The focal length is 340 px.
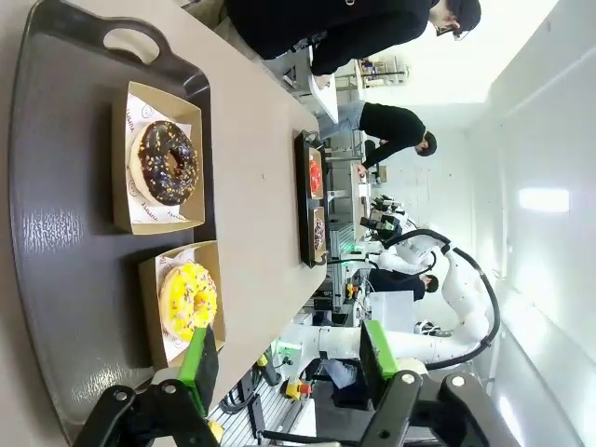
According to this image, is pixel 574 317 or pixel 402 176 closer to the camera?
pixel 574 317

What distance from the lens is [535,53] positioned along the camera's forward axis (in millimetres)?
2272

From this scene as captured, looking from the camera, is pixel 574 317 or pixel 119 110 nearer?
pixel 119 110

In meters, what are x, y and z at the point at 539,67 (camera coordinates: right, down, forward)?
(2.216, -1.464, 2.253)

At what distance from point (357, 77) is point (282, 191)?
11.560 ft

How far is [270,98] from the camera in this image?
2.390 feet

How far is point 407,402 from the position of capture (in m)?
0.089

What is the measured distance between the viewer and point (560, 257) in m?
2.300

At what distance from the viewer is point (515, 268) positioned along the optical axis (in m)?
3.289

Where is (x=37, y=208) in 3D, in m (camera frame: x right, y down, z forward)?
(-0.208, -0.016, 0.213)

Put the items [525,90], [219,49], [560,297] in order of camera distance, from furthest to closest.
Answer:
[525,90] > [560,297] > [219,49]

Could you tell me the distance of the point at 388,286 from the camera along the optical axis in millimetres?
3023

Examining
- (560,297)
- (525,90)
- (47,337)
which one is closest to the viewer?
(47,337)

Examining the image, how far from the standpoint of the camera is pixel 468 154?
4468mm

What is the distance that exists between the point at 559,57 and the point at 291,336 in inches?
113.56

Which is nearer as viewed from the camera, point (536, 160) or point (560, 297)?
point (560, 297)

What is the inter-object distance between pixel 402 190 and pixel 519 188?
6.409 feet

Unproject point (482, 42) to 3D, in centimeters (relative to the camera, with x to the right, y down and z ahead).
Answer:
(223.4, -223.1, 318.7)

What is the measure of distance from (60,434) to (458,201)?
512.6cm

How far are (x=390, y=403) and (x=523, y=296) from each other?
387.5cm

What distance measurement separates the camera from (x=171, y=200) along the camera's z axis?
1.113 feet

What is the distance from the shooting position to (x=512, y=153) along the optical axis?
3211 mm

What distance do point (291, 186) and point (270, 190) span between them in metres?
0.141
